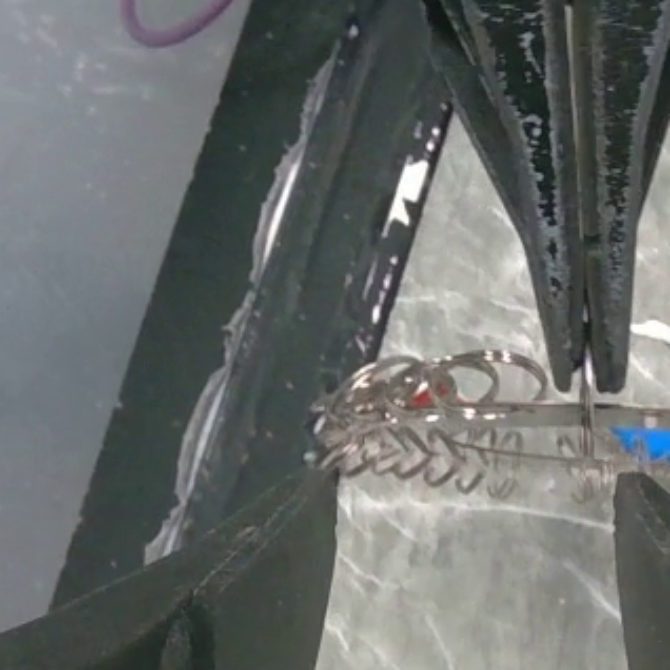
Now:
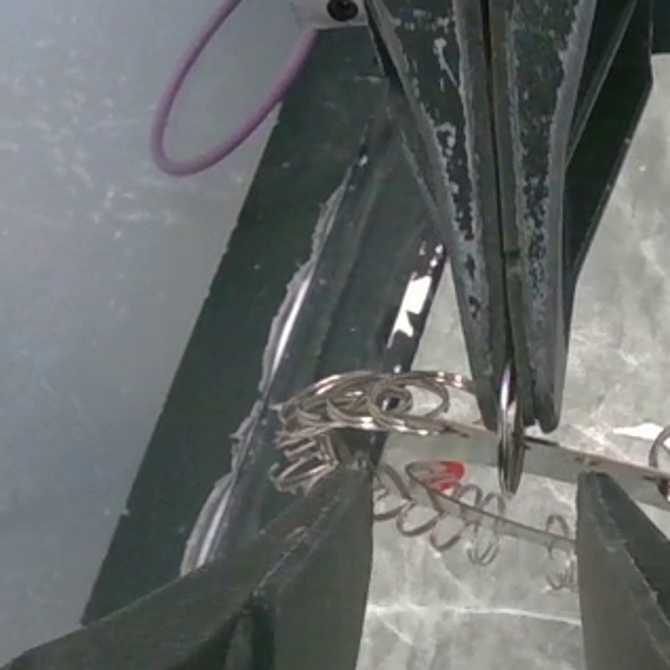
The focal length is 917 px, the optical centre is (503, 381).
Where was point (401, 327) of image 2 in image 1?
[397, 216]
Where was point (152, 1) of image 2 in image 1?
out of view
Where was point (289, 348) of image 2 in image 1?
[280, 236]
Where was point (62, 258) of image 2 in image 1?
[33, 134]
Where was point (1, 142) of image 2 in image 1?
out of view
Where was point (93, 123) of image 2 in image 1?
out of view
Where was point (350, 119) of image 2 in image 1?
out of view
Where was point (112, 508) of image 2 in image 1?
[105, 401]
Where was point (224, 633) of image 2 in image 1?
on the gripper
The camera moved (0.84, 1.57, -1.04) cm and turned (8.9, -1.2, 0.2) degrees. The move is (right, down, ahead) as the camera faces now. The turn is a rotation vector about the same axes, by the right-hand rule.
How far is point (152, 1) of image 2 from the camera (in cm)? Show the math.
In image 1: out of view, so can't triangulate
Depth by eye ~ 55.6 cm
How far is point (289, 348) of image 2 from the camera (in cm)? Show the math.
In image 1: (280, 236)
Lens distortion: small
With the camera's turn undone = (280, 236) rotated by (-8.9, 1.2, -0.2) degrees = (303, 381)
Shift in y = 381 - 348 = 33 px
Pixels from centre = 381 - 381 = 0 px
Depth = (focal length * move down - pixels from centre * move ahead) / shift = (917 * 1.57 - 0 * (-1.04)) / 33 = (1439.69 - 0) / 33 = 1439.69 / 33 = 43.6 cm
